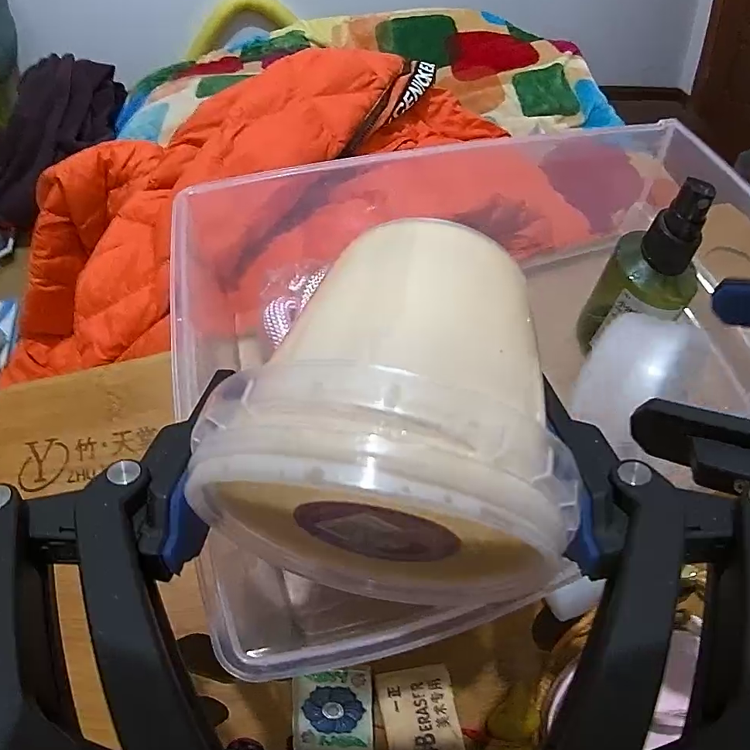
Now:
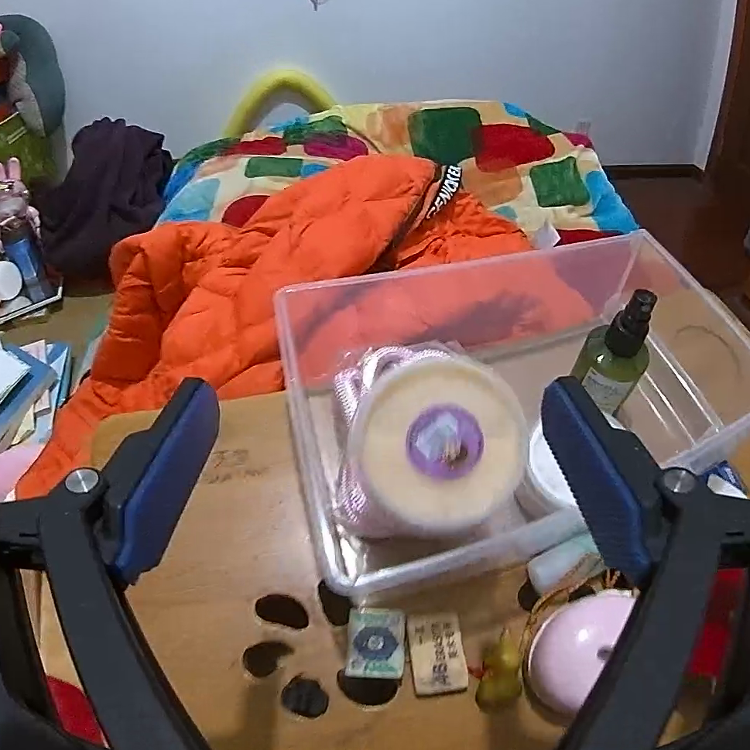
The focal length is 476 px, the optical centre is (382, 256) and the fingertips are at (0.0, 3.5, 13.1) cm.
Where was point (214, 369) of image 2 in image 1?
[128, 317]
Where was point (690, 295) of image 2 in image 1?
[727, 205]
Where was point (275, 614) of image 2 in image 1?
[198, 660]
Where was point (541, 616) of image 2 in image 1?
[563, 656]
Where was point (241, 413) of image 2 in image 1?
[148, 375]
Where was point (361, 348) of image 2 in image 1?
[305, 275]
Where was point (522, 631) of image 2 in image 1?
[537, 681]
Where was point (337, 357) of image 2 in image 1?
[268, 289]
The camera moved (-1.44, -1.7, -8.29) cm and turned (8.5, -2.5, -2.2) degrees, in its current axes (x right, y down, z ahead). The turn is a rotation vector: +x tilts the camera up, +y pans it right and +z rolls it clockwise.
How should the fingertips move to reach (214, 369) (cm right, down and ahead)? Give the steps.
In image 1: (128, 317)
Lens distortion: too large to triangulate
Estimated depth: about 32.4 cm
Right of the camera: about -12.2 cm
Down from the camera: about 8.3 cm
From the fingertips = (right, down, depth) - fingertips = (-12.2, 8.3, 32.4) - (0.0, 3.5, 13.1) = (-12.2, 4.8, 19.3) cm
Is that point where the fingertips would close? no
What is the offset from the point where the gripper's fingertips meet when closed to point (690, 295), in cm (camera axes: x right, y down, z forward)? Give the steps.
In image 1: (727, 205)
Lens distortion: too large to triangulate
Estimated depth: about 26.0 cm
Right of the camera: about 19.9 cm
Down from the camera: about 2.5 cm
From the fingertips = (right, down, depth) - fingertips = (19.9, 2.5, 26.0) - (0.0, 3.5, 13.1) = (19.9, -1.0, 12.9) cm
Is that point where the fingertips would close? no
